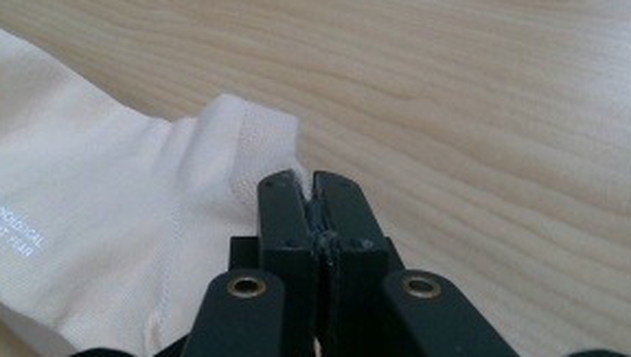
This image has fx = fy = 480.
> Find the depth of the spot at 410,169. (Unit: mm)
193 millimetres.
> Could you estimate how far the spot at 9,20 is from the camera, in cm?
27.9 centimetres.
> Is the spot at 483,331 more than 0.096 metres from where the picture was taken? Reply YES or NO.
NO.
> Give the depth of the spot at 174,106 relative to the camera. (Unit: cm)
22.4 centimetres.
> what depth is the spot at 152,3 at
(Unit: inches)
10.8 inches.
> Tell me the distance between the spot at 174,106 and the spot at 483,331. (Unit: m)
0.192 metres.
